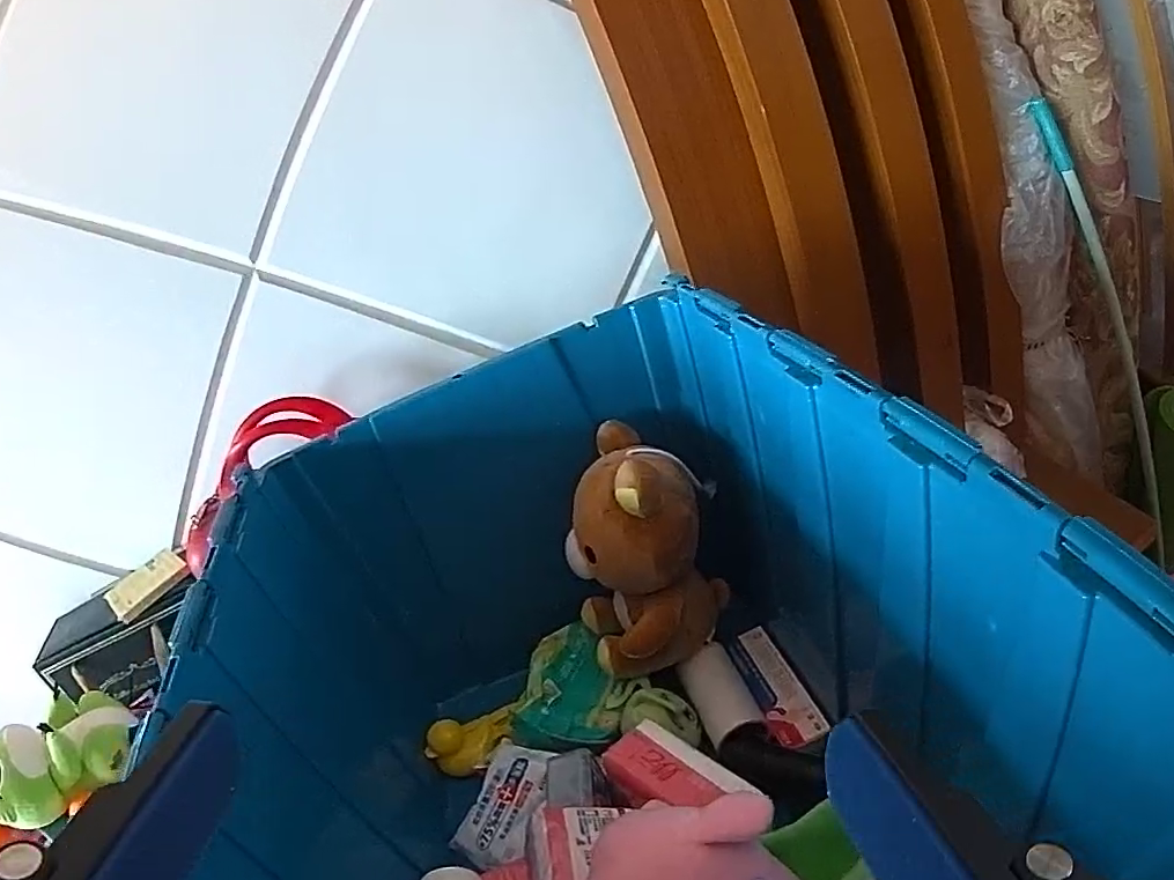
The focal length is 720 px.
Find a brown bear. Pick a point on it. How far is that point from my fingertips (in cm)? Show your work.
Where the fingertips would meet: pixel (533, 704), depth: about 12.9 cm
Brown bear: pixel (634, 534), depth: about 51.2 cm
Forward = object depth - fingertip depth = 51.2 - 12.9 = 38.3 cm
Right of the fingertips: about 7.6 cm
Down from the fingertips: about -1.7 cm
Total distance = sqrt(forward^2 + right^2 + down^2) = sqrt(38.3^2 + 7.6^2 + (-1.7)^2) = 39.1 cm
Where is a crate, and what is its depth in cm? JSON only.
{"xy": [384, 582], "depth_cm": 64.8}
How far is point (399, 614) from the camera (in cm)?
66.5
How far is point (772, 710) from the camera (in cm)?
52.8
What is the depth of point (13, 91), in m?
0.554
